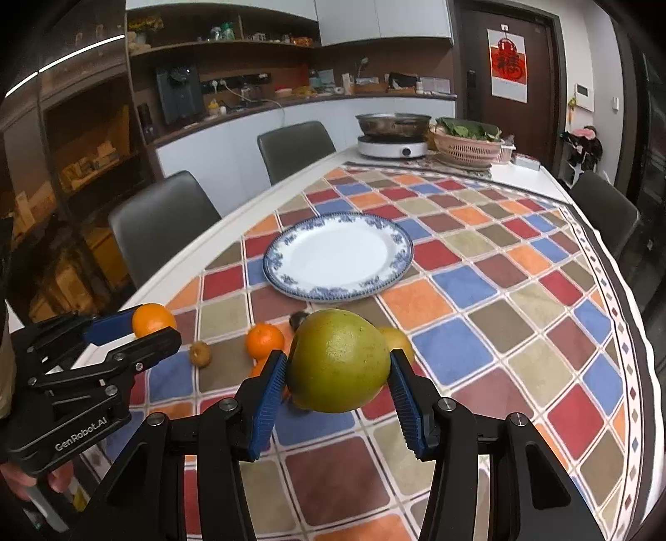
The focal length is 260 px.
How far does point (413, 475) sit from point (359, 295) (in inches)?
7.76

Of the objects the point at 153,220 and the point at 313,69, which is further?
the point at 313,69

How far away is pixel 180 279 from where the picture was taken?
0.382m

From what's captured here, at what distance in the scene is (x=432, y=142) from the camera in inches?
29.38

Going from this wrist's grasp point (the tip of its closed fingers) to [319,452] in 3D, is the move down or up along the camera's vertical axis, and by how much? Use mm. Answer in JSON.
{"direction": "down", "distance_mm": 98}

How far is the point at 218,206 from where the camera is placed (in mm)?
1039

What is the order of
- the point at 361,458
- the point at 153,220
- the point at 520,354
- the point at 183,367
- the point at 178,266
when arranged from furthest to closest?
the point at 153,220 → the point at 178,266 → the point at 183,367 → the point at 520,354 → the point at 361,458

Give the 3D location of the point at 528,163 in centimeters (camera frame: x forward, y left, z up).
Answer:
(70.7, -74.8, 48.3)

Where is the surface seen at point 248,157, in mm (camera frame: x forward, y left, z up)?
(1093, 437, 633)

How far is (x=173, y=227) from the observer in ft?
2.388

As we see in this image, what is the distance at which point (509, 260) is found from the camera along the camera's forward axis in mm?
327

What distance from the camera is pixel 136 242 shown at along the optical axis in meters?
0.638

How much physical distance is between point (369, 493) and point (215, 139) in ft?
4.048

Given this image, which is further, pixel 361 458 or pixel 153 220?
pixel 153 220

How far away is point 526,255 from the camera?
13.07 inches

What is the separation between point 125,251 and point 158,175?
36.5 centimetres

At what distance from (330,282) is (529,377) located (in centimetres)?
26.2

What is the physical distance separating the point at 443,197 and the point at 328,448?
1.703 ft

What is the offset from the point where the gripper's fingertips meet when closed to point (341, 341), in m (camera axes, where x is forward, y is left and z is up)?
(-0.029, 0.000, 0.015)

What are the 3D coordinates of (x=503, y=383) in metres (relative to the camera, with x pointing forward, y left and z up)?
(0.196, -0.159, -0.093)

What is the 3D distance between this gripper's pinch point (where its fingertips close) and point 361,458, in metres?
0.109

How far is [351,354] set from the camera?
98mm

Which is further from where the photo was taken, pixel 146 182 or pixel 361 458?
pixel 146 182

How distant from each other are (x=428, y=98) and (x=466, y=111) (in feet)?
1.646

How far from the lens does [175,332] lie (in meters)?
0.136

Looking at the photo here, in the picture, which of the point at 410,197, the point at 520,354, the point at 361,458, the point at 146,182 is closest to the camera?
the point at 361,458

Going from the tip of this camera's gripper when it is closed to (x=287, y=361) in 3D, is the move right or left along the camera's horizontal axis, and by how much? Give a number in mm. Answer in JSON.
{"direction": "left", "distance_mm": 24}
